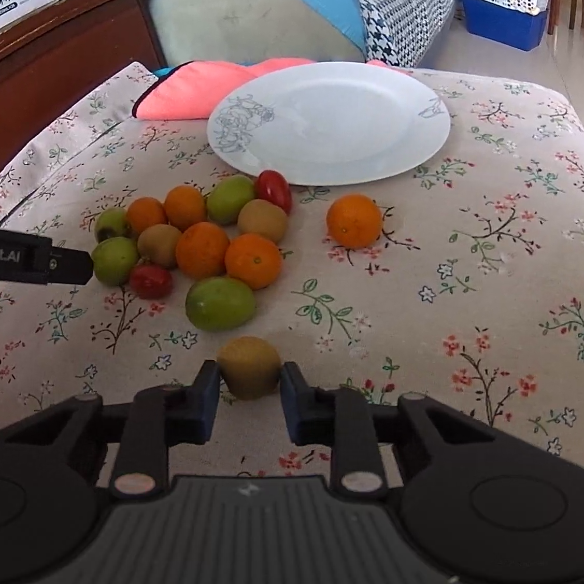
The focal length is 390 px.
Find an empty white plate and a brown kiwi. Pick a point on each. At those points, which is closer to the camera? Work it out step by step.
Empty white plate: pixel (328, 120), depth ≈ 30.4 cm
Brown kiwi: pixel (249, 367), depth ≈ 13.8 cm
Comparison: 13.8 < 30.4
Answer: brown kiwi
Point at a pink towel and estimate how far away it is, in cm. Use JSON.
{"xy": [191, 89], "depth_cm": 37.4}
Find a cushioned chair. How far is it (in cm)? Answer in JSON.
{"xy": [253, 19], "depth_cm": 43.6}
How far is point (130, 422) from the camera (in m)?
0.076
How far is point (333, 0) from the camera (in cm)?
36.6
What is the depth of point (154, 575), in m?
0.037
